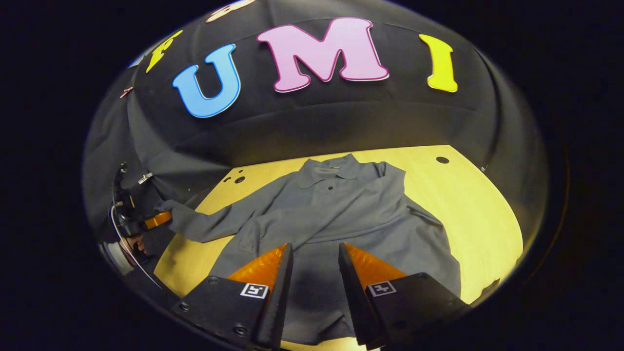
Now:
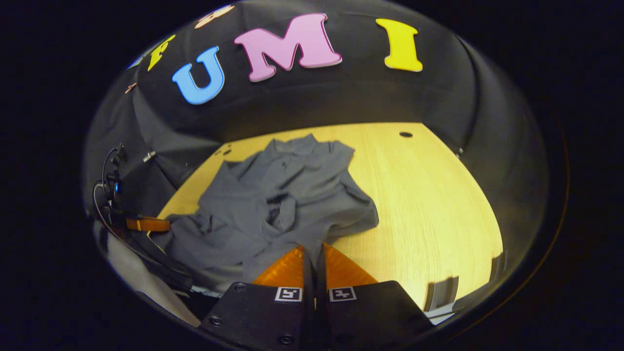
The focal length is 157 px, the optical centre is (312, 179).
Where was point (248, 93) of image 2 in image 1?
[271, 108]
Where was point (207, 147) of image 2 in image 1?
[213, 171]
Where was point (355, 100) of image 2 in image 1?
[393, 122]
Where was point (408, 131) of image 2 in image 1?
[444, 156]
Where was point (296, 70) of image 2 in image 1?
[334, 83]
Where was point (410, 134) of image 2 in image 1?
[447, 160]
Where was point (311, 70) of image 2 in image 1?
[352, 84]
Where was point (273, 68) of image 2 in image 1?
[307, 77]
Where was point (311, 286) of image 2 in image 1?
on the gripper
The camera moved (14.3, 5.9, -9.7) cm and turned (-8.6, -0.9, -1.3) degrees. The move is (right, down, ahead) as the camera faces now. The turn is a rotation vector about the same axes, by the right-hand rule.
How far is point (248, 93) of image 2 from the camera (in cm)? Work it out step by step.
In image 1: (271, 108)
Lens distortion: too large to triangulate
Depth ≈ 52.0 cm
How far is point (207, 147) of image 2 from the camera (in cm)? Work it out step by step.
In image 1: (213, 171)
Lens distortion: too large to triangulate
Depth ≈ 77.7 cm
